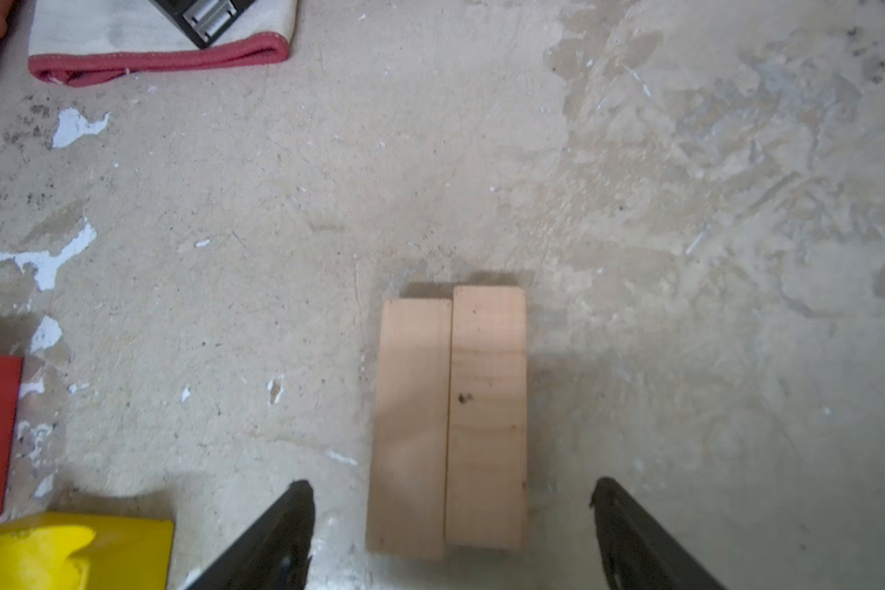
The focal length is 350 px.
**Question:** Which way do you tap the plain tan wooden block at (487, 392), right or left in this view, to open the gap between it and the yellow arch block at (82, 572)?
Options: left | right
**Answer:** right

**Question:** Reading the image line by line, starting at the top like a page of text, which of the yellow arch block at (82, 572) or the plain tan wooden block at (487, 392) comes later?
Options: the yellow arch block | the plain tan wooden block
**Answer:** the yellow arch block

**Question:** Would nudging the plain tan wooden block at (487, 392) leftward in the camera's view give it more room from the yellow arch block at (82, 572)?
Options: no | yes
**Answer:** no

